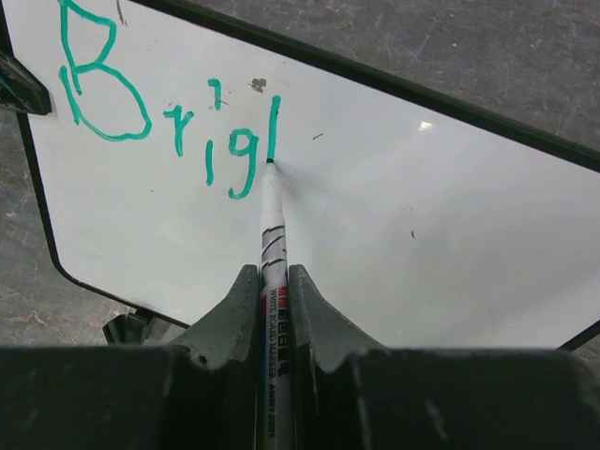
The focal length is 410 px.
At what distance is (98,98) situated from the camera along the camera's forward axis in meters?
0.176

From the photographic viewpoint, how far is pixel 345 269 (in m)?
0.208

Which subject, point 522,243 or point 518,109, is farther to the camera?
point 518,109

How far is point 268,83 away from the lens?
0.505ft

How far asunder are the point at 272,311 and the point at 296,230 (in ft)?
0.274

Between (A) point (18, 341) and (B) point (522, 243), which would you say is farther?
(A) point (18, 341)

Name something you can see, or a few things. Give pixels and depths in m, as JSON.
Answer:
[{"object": "small black-framed whiteboard", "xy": [410, 244], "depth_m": 0.187}]

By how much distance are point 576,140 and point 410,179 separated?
249 mm

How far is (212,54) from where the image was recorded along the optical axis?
5.95 inches

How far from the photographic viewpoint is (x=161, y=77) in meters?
0.162

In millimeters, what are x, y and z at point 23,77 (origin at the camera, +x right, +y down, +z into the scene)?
(-122, -65, 172)

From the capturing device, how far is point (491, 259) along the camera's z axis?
182 mm

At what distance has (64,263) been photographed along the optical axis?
0.268 metres

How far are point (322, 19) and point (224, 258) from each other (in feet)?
0.747

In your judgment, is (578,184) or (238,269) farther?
(238,269)

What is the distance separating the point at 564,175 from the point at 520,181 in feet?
0.046

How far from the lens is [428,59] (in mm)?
336

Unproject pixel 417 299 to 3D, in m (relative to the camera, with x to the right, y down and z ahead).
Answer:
(0.060, 0.038, 0.209)
